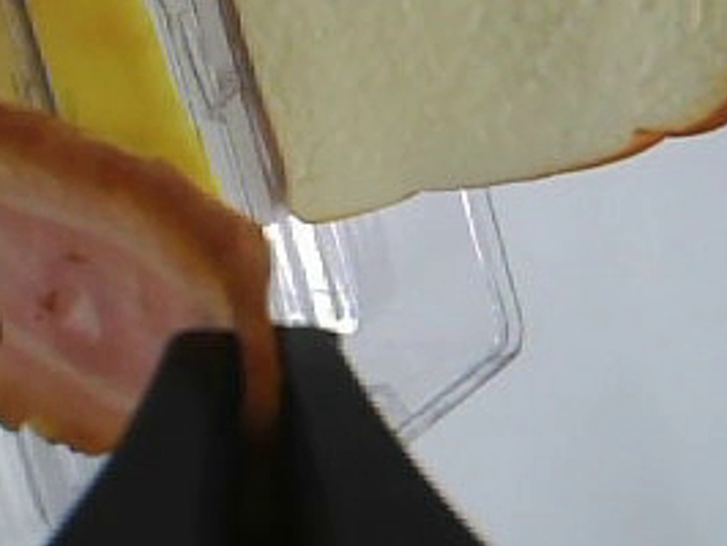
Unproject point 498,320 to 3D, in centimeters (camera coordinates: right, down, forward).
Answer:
(3.6, 1.2, 37.1)

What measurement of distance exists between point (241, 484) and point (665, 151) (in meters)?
0.48

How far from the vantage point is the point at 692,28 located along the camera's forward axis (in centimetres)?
30.4

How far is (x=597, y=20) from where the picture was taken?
31.1 cm

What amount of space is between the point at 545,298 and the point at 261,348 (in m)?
0.38

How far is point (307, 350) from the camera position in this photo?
4.43 inches

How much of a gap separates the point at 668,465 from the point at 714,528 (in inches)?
1.76

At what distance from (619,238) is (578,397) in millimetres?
66

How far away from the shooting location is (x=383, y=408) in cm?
34.9

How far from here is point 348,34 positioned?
33.8 cm

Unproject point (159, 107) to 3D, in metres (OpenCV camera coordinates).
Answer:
(-0.036, -0.029, 0.237)

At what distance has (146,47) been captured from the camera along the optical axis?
235 mm

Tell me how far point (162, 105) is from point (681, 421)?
0.37 meters

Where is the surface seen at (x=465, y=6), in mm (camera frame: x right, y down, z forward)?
(25, -64, 322)

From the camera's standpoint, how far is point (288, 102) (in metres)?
0.35

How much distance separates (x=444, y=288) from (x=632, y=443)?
16.8 cm

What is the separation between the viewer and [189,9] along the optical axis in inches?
13.66

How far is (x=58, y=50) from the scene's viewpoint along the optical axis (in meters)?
0.25
